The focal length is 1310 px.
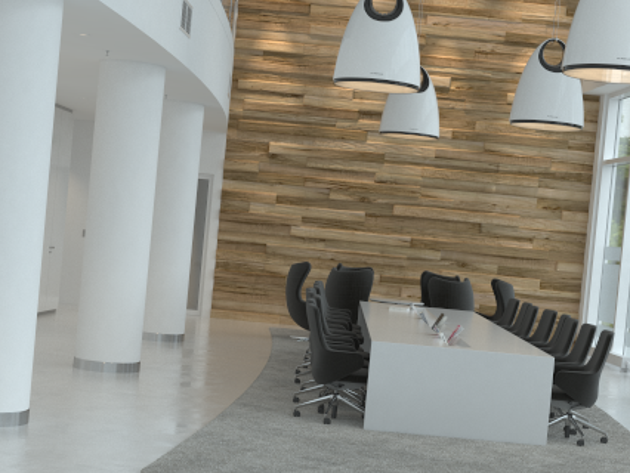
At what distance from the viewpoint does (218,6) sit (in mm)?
15317

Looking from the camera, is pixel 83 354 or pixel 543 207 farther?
pixel 543 207

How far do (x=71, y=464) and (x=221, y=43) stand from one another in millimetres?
8815

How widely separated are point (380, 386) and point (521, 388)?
45.2 inches

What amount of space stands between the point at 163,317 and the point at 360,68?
213 inches

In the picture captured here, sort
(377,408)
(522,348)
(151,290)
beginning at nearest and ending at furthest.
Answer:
(377,408), (522,348), (151,290)

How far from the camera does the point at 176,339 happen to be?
17.0m

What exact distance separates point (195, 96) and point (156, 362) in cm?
361

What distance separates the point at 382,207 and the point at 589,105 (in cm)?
383

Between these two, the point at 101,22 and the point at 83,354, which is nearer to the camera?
the point at 101,22

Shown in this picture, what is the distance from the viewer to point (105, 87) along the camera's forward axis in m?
13.1

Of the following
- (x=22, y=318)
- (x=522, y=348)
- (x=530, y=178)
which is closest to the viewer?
(x=22, y=318)

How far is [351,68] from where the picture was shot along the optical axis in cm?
1289

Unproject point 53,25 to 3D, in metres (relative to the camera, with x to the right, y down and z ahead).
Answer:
(-1.85, -1.49, 9.44)

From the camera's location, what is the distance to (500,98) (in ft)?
71.6

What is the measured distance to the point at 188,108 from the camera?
55.5 feet

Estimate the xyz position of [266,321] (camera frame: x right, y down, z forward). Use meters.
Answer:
(-0.80, 1.43, 22.00)

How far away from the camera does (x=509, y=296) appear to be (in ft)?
61.5

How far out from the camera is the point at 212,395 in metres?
12.0

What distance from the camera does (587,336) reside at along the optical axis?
11711 millimetres

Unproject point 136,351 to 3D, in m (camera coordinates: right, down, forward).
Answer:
(-1.80, 1.16, 13.28)

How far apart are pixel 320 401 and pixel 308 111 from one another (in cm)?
1144
